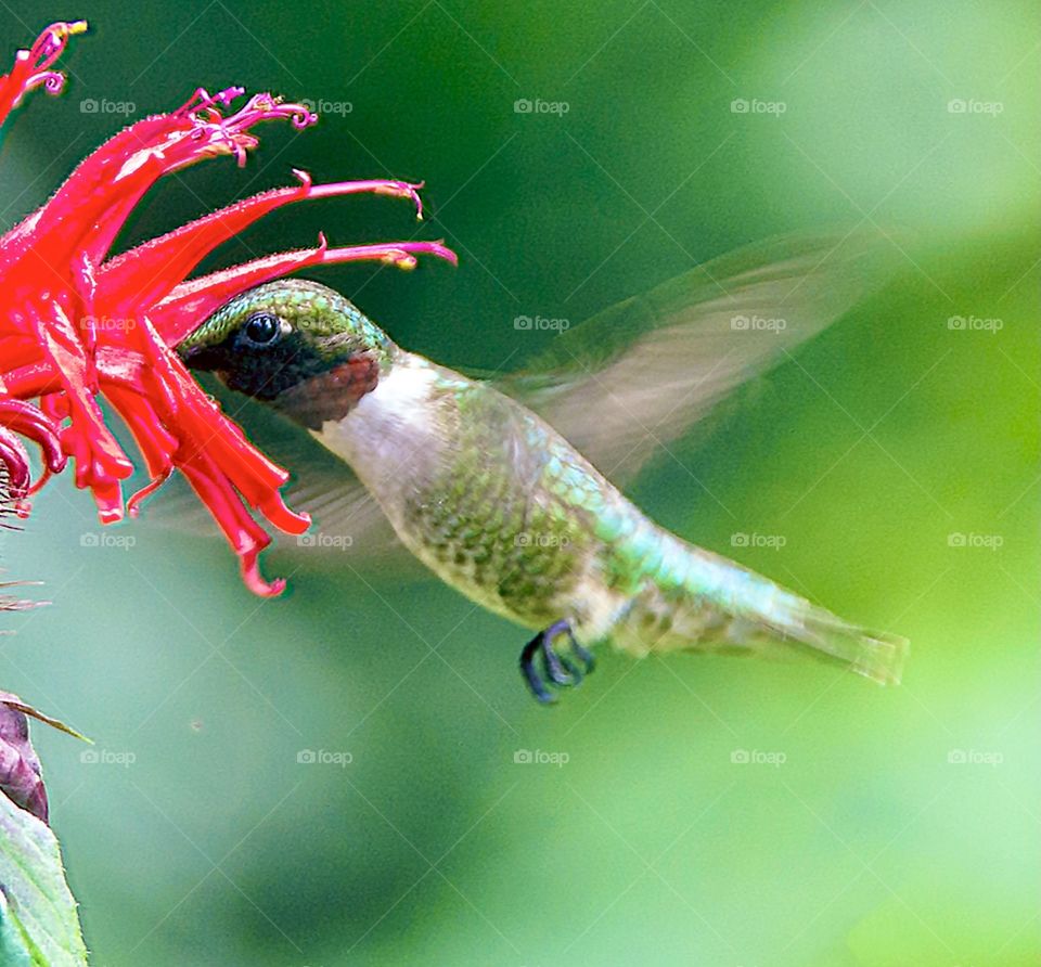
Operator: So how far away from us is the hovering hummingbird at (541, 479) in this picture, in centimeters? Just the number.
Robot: 20.3
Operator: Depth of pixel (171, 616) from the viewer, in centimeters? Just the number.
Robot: 26.6
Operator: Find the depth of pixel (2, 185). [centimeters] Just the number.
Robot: 25.1
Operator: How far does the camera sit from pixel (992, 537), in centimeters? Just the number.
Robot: 27.3
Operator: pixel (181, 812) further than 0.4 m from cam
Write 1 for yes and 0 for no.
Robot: 0
